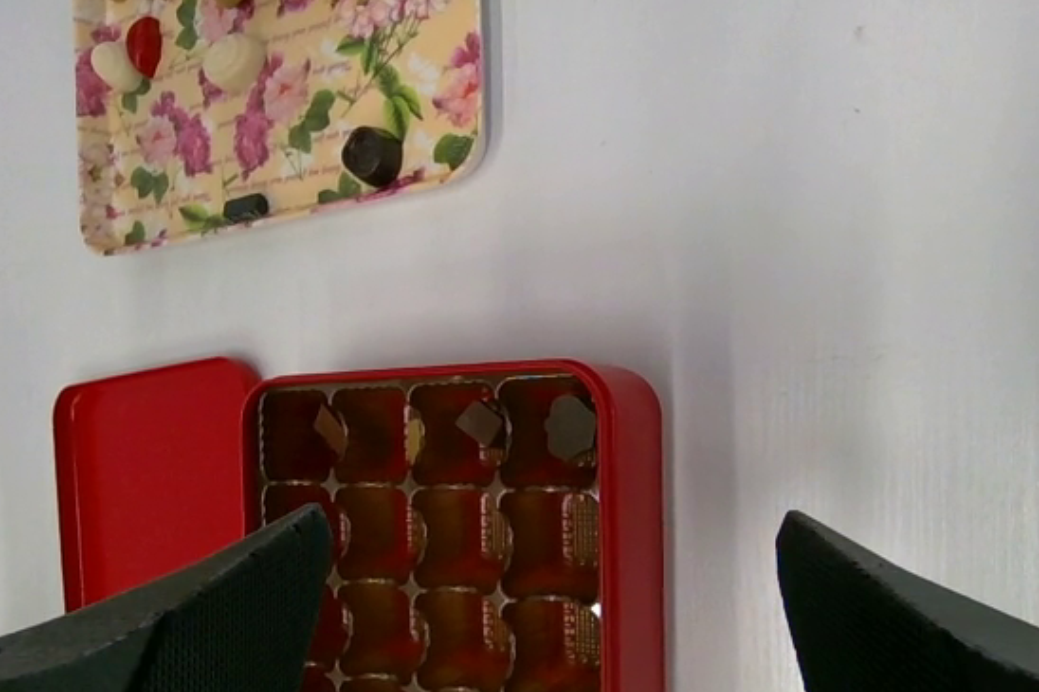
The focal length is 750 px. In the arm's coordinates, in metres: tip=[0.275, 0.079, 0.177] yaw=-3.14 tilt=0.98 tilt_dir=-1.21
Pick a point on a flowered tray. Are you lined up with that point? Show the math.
Flowered tray: pixel (382, 55)
Spot straight below the gripper: (747, 487)
Error right in the image ≈ -0.178 m
Error up in the image ≈ 0.209 m
Image right, in the arm's axes = (cos(yaw), sin(yaw)) = (cos(-3.14), sin(-3.14)) = (-1.000, -0.002)
Image up, in the arm's axes = (-sin(yaw), cos(yaw)) = (0.002, -1.000)
Move = error right × image right + error up × image up = -0.178 × (-1.000, -0.002) + 0.209 × (0.002, -1.000) = (0.178, -0.209) m
Goal = tip + move = (0.275, 0.079) + (0.178, -0.209) = (0.453, -0.130) m
Distance to move = √(0.178² + (-0.209)²) = 0.275 m
Lined up (within 0.02 m)? 0.275 ≥ 0.02, so no
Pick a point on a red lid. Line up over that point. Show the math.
Red lid: pixel (150, 478)
Spot straight below the gripper: (747, 487)
Error right in the image ≈ -0.367 m
Error up in the image ≈ -0.006 m
Image right, in the arm's axes = (cos(yaw), sin(yaw)) = (cos(-3.14), sin(-3.14)) = (-1.000, -0.002)
Image up, in the arm's axes = (-sin(yaw), cos(yaw)) = (0.002, -1.000)
Move = error right × image right + error up × image up = -0.367 × (-1.000, -0.002) + (-0.006) × (0.002, -1.000) = (0.367, 0.007) m
Goal = tip + move = (0.275, 0.079) + (0.367, 0.007) = (0.642, 0.086) m
Distance to move = √(0.367² + 0.007²) = 0.367 m
Lined up before moving (within 0.02 m)? 0.367 ≥ 0.02, so no
